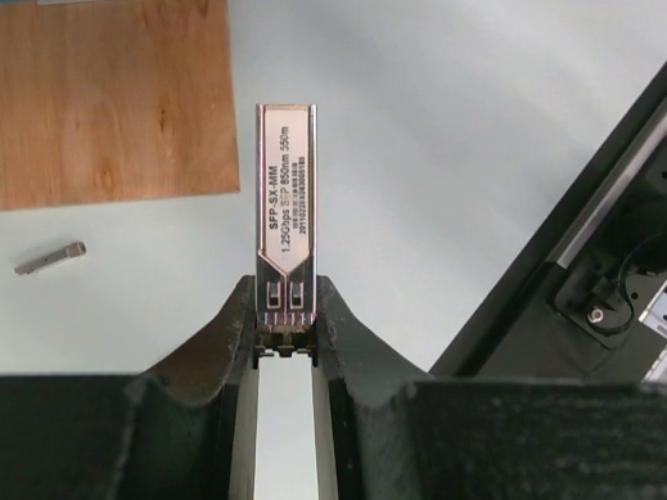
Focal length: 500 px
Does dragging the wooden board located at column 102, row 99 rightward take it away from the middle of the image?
no
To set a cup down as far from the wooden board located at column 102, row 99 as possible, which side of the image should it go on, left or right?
right
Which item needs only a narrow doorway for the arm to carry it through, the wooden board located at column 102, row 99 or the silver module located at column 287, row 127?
the silver module
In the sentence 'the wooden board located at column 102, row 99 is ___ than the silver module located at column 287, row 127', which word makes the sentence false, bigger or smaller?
smaller
